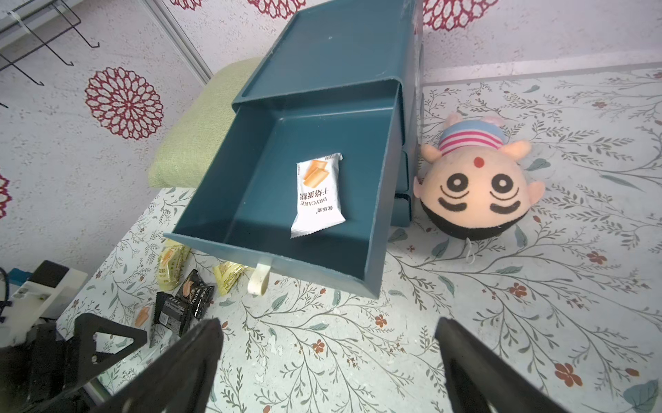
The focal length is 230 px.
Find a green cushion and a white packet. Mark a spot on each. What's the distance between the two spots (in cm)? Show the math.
Green cushion: at (194, 139), depth ≈ 46.0 cm
White packet: at (318, 204), depth ≈ 22.1 cm
Offset in the image plane ≈ 28.3 cm
Depth offset = 46.0 − 22.1 = 23.9 cm
Straight-line distance = √(offset in the image plane² + depth offset²) = √(28.3² + 23.9²) = 37.0 cm
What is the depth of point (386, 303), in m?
0.309
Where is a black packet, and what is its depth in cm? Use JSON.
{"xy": [171, 307], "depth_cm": 39.5}
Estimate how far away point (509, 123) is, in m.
0.394
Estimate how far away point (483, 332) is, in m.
0.259
